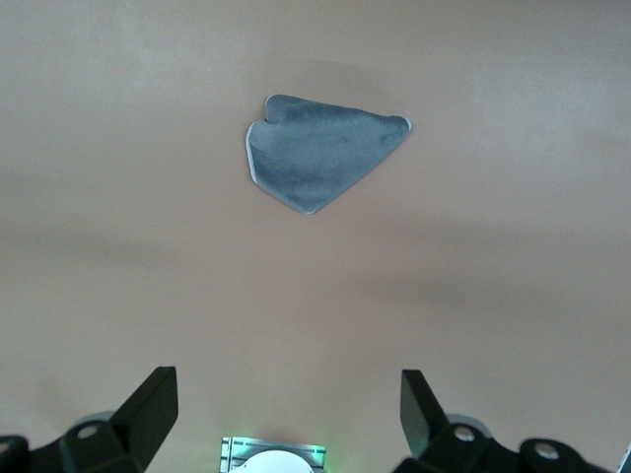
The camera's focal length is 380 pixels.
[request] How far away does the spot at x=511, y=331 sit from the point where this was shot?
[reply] Looks like 64.8 centimetres.
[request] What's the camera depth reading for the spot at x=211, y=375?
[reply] 66.9 centimetres, roughly.
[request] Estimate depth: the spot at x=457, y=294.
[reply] I'd say 62.7 centimetres.
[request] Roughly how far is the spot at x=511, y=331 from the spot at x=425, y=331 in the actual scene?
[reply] Looks like 14.8 centimetres.
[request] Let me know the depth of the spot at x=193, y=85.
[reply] It's about 53.0 centimetres away.
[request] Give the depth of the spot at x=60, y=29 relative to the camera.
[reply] Somewhere near 50.7 centimetres.
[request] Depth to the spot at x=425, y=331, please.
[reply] 64.6 centimetres or so.
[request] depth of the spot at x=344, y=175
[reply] I'd estimate 56.4 centimetres.
